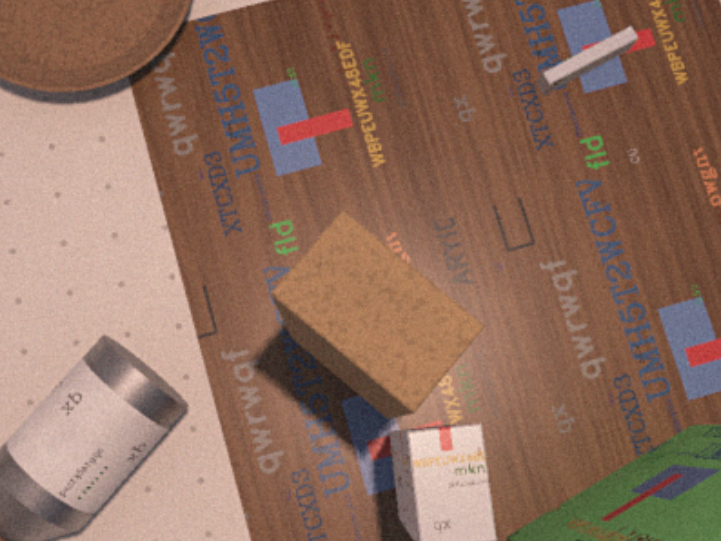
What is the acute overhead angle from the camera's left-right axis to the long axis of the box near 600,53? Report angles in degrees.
29

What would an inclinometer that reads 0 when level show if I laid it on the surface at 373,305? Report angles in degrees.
0

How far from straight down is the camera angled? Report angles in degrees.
11

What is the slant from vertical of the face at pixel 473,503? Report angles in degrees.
90

